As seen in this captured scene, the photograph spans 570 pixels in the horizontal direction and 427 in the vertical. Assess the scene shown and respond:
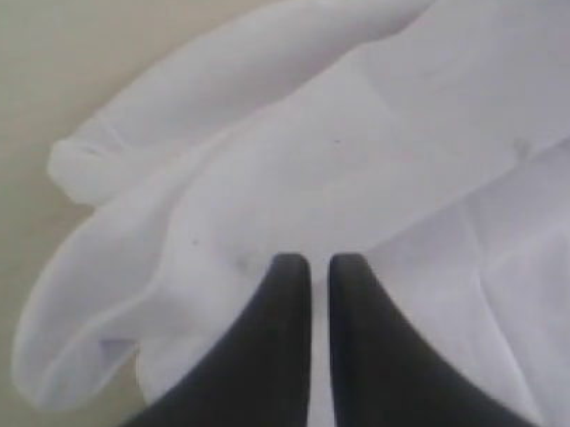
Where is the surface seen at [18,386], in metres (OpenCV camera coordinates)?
(-0.074, 0.048, 0.201)

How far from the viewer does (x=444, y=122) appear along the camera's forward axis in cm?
20.7

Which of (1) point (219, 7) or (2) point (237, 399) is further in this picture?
(1) point (219, 7)

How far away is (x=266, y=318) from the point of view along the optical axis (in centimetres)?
10.6

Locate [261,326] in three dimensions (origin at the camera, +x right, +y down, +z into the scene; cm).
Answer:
(-0.3, 1.6, 10.2)

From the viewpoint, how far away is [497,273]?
218 mm

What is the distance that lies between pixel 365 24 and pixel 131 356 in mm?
119

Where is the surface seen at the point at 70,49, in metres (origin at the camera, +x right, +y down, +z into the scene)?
(-0.060, -0.046, 0.197)

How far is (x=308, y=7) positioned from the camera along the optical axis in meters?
0.201

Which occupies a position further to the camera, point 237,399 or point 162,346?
point 162,346

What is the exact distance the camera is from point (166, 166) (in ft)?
0.656

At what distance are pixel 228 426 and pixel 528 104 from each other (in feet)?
0.544

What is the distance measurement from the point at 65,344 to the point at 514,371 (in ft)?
0.451

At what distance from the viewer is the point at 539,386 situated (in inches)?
8.86

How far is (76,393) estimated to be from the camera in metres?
0.203

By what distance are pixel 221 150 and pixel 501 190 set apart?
0.290 ft

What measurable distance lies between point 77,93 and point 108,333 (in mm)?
68

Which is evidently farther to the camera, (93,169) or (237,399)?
(93,169)

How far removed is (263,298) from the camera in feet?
0.372

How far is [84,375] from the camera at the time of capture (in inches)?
7.96

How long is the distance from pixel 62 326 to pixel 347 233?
0.279 ft
